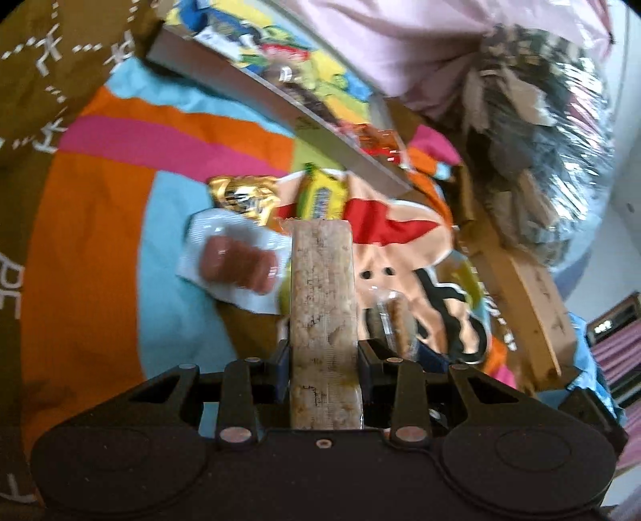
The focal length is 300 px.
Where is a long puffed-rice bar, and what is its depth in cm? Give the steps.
Position in the image: (322, 304)
Edges: (290, 325), (356, 324)
Size in the image = sqrt((356 - 290)**2 + (325 - 324)**2) = 66 px
True size ~ 3.2 cm
Distance = focal length * true size / size in the image = 300 * 3.2 / 66 = 14.5 cm
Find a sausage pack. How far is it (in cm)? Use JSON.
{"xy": [236, 263], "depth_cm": 20.8}
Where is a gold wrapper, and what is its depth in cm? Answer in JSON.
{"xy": [244, 196], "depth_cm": 21.7}
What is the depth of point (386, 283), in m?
0.331
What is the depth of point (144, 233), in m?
0.159
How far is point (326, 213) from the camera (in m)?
0.293
